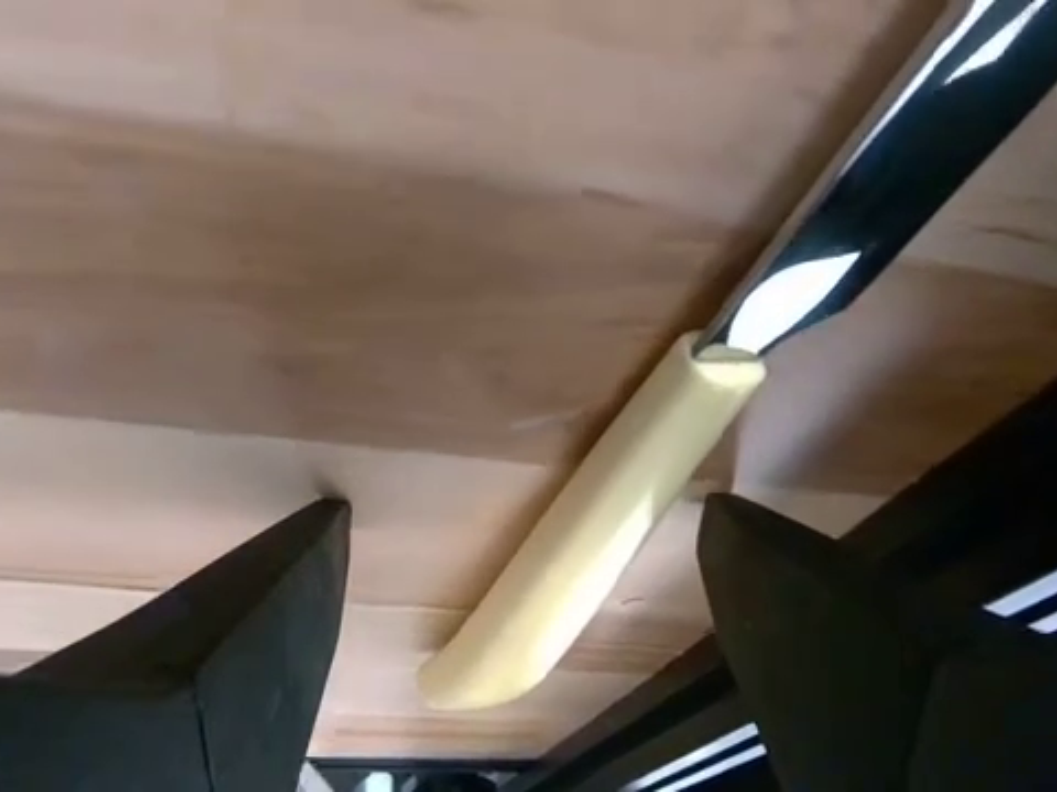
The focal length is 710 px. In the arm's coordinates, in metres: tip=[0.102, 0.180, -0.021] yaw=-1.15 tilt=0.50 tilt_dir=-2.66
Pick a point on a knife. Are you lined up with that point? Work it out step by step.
Knife: pixel (584, 540)
Going straight down, the gripper lands at: (516, 517)
Offset right in the picture ≈ 0.008 m
Offset up in the picture ≈ 0.010 m (measured in the arm's xy plane; from this camera angle, the point appears below the landing spot)
Picture right, in the arm's axes = (cos(yaw), sin(yaw)) = (cos(-1.15), sin(-1.15)) = (0.408, -0.913)
Picture up, in the arm's axes = (-sin(yaw), cos(yaw)) = (0.913, 0.408)
Move = offset right * picture right + offset up * picture up = 0.008 * (0.408, -0.913) + 0.010 * (0.913, 0.408) = (0.012, -0.003) m
Goal = tip + move = (0.102, 0.180) + (0.012, -0.003) = (0.114, 0.177) m
Length of the move = sqrt(0.012^2 + (-0.003)^2) = 0.012 m
Lined up (within 0.02 m)? 0.012 < 0.02, so yes
